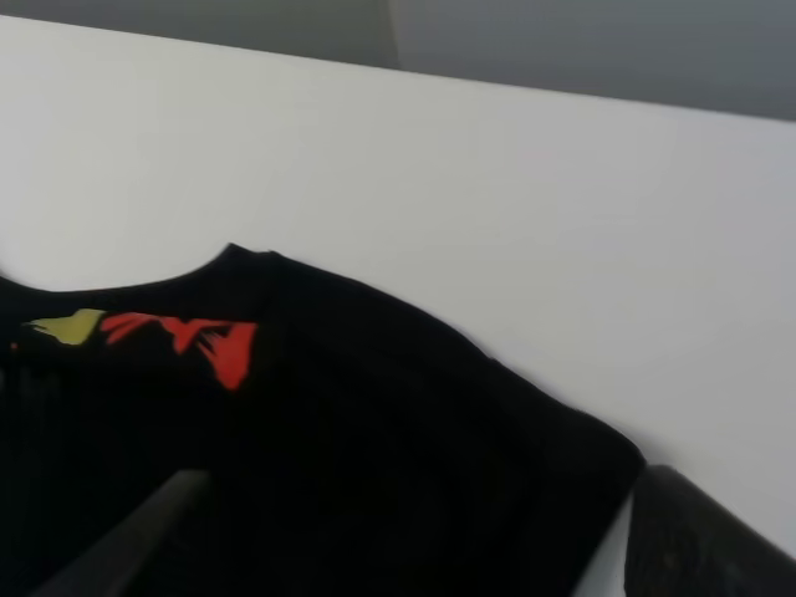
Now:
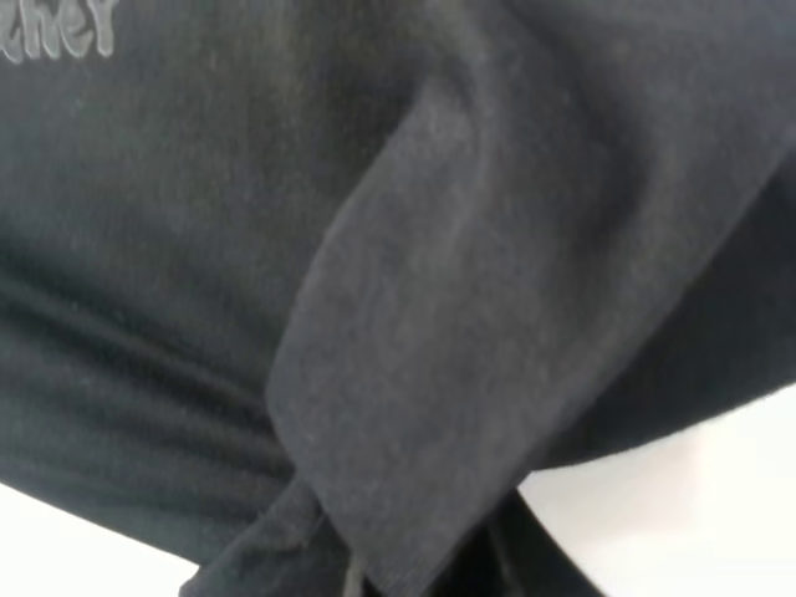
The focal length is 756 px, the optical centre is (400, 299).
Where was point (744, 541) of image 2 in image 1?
out of view
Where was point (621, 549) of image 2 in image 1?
out of view
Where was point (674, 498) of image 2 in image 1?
out of view
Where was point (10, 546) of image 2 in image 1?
out of view
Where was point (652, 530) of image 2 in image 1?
out of view
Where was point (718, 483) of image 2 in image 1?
out of view
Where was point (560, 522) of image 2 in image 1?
out of view
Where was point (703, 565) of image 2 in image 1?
out of view
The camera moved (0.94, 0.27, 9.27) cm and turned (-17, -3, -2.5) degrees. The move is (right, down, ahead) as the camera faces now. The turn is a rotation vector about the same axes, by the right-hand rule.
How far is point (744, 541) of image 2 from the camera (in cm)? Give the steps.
Match in image 1: out of view, so can't triangulate
Depth by eye ≈ 17.2 cm
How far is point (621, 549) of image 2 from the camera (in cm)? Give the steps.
Match in image 1: out of view, so can't triangulate
Depth by eye ≈ 17.7 cm
